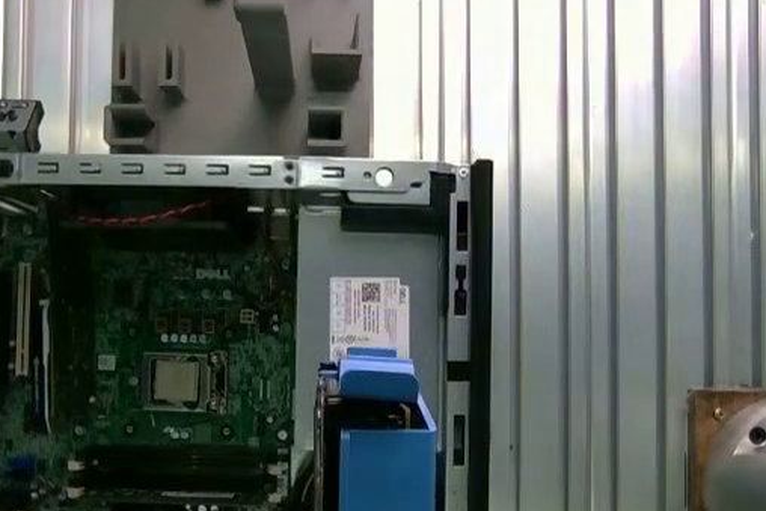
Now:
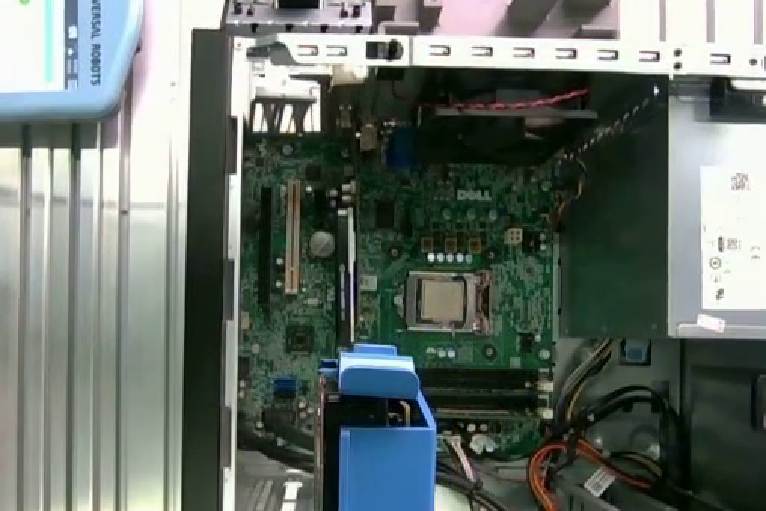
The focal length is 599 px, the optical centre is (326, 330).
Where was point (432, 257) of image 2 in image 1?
[165, 337]
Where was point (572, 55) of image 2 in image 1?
[181, 170]
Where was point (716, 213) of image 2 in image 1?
[346, 324]
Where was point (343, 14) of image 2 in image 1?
[0, 117]
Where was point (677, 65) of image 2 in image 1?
[289, 179]
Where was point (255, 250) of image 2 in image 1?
out of view
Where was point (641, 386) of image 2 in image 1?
hidden
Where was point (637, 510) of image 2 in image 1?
out of view
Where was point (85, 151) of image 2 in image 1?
out of view
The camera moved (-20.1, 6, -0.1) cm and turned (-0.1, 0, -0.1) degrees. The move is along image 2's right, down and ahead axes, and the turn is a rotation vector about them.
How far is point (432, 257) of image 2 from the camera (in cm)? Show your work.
In image 1: (165, 337)
Lens distortion: small
With the camera's turn undone = (165, 337) rotated by (0.1, 0, 0.1) degrees = (165, 336)
Shift in x = 165 - 432 = -267 px
Pixels from centre = 165 - 326 = -161 px
Depth = (focal length · move right - pixels from centre · move ahead) / shift = (599 · (-20.1) - (-161) · (-0.1)) / (-267) = (-12039.9 - 16.1) / (-267) = -12056 / (-267) = 45.2 cm
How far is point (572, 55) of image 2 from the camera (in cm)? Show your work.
In image 1: (181, 170)
Lens distortion: small
With the camera's turn undone = (181, 170) rotated by (0.1, 0, 0.1) degrees = (181, 169)
Shift in x = 181 - 572 = -391 px
Pixels from centre = 181 - 326 = -145 px
Depth = (focal length · move right - pixels from centre · move ahead) / shift = (599 · (-20.1) - (-145) · (-0.1)) / (-391) = (-12039.9 - 14.5) / (-391) = -12054.4 / (-391) = 30.8 cm
